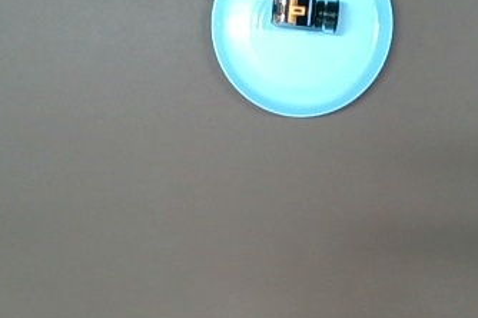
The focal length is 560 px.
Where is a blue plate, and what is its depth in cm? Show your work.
Pixel: (301, 73)
Edge pixels: (212, 24), (392, 24)
Apparent size = 392 - 212 = 180 px
Real size ≈ 18.6 cm
Distance from the camera = focal length · real size / apparent size = 560 · 18.6 / 180 = 57.9 cm
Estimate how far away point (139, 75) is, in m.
0.601
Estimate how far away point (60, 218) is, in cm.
63.5
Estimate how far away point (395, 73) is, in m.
0.587
